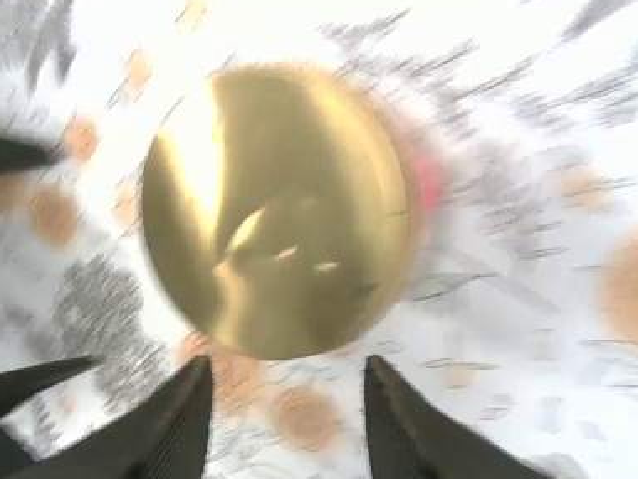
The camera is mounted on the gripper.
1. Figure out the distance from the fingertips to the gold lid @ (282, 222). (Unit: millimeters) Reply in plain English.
Straight-line range from the fingertips to the gold lid @ (282, 222): 46 millimeters.
